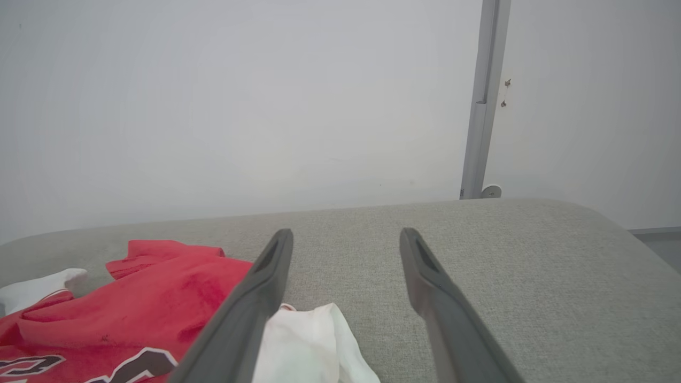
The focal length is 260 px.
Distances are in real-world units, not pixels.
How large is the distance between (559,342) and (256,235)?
0.343 metres

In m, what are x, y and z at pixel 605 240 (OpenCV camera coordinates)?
(0.318, 0.059, 0.306)

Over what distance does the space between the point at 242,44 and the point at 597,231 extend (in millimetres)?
587

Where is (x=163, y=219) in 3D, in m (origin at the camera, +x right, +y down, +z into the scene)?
(-0.413, 0.066, 0.613)

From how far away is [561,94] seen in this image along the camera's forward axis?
1.617 ft

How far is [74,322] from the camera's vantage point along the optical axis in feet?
0.590

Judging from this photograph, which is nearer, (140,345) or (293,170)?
(140,345)

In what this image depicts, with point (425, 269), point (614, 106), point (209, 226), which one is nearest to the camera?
point (425, 269)

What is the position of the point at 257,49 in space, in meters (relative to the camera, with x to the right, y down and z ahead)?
(-0.141, -0.243, 0.449)

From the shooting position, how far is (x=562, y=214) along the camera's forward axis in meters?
0.361

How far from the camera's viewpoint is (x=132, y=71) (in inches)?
18.30

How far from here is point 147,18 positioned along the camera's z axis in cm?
42.6

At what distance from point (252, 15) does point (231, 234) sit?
13.87 inches

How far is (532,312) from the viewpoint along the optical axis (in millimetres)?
229

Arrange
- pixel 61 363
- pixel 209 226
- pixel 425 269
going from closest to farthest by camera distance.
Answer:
pixel 425 269 < pixel 61 363 < pixel 209 226

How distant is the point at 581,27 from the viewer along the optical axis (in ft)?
1.434

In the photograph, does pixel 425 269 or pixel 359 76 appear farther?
pixel 359 76

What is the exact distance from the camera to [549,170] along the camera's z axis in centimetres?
56.9

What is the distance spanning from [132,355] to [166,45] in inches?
18.84

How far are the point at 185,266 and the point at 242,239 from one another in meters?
0.131

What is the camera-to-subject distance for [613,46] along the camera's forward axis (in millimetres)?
449

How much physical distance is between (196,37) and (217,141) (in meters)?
0.184

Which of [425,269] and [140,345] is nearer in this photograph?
[425,269]
